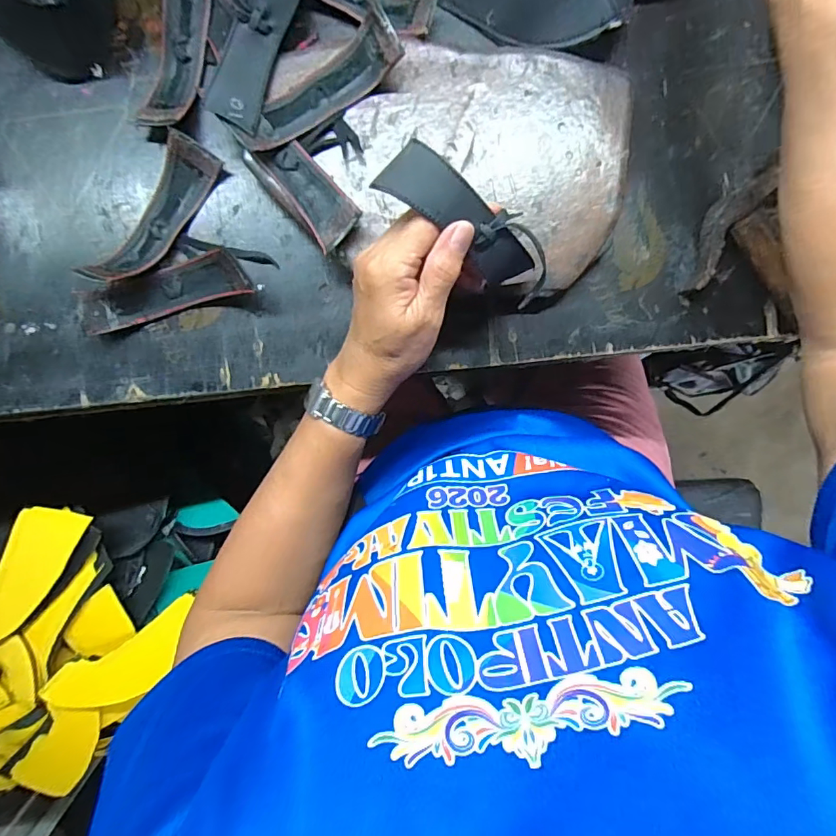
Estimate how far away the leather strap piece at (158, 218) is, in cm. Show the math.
Opposite edges: (199, 144), (106, 282)
Physical size ≈ 11.7 cm
Size in pixels = √((199 - 106)² + (282 - 144)²) = 166 px
Focal length ≈ 490 px
Distance from the camera = focal length · physical size / size in pixels = 490 · 11.7 / 166 = 34.5 cm
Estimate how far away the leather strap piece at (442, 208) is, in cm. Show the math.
Opposite edges: (392, 159), (521, 276)
Physical size ≈ 10.5 cm
Size in pixels = √((521 - 392)² + (276 - 159)²) = 174 px
Distance from the camera = focal length · physical size / size in pixels = 490 · 10.5 / 174 = 29.6 cm
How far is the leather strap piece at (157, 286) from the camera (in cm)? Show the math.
Opposite edges: (81, 317), (245, 270)
Physical size ≈ 12.1 cm
Size in pixels = √((245 - 81)² + (317 - 270)²) = 171 px
Distance from the camera = focal length · physical size / size in pixels = 490 · 12.1 / 171 = 34.7 cm
